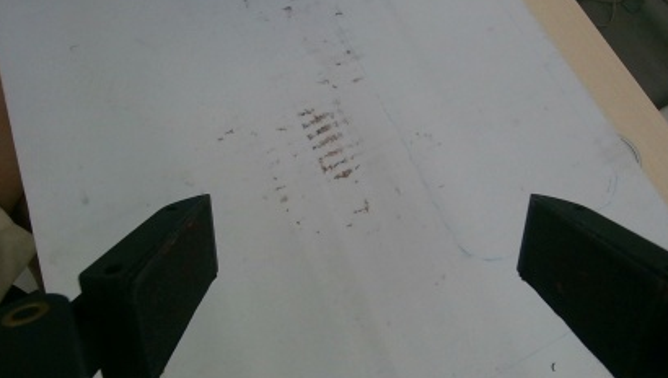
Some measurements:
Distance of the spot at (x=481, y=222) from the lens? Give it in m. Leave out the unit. 0.301
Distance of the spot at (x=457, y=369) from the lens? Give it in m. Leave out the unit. 0.264
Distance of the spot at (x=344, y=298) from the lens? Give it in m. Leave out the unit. 0.272
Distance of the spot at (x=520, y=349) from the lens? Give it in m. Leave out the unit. 0.272
